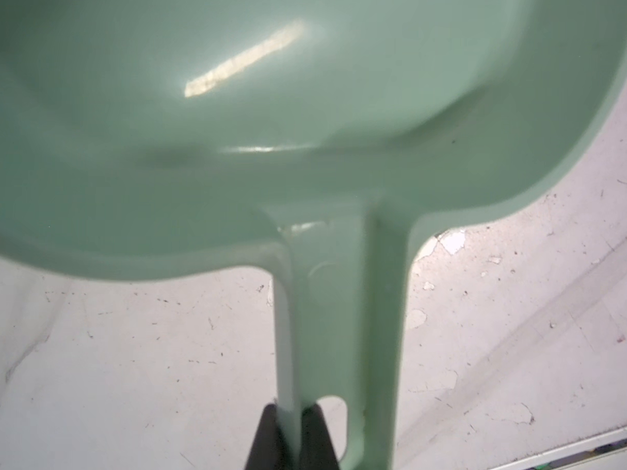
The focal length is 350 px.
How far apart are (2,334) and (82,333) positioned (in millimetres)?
52

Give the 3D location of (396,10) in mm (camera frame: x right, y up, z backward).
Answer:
(19, 49, -81)

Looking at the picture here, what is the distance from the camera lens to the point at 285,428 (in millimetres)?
80

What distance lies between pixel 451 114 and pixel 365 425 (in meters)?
0.079

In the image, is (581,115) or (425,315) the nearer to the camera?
(581,115)

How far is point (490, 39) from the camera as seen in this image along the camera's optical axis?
91 mm

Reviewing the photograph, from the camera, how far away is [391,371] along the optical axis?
0.081 m

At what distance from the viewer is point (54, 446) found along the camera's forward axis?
237mm

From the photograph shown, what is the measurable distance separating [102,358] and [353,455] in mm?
192

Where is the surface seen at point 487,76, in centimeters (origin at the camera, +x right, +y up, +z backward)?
(4.5, 3.9, -9.3)

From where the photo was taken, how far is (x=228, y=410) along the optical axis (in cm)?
23.2

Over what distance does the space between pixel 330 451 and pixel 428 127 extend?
0.255 feet

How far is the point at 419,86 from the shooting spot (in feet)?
0.296

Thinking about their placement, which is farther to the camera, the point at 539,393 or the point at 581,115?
the point at 539,393

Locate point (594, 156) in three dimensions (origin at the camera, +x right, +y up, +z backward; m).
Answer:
(0.148, 0.039, -0.192)

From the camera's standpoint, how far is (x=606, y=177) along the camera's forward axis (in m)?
0.196

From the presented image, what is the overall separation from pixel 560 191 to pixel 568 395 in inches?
5.11

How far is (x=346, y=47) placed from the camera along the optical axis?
0.262 feet

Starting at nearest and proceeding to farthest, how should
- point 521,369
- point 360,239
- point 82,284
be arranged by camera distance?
point 360,239 < point 82,284 < point 521,369

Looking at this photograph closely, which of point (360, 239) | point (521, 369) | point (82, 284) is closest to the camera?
point (360, 239)

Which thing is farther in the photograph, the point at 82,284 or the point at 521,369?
the point at 521,369

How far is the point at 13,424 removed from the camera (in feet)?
0.758

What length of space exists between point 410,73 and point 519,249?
157 millimetres
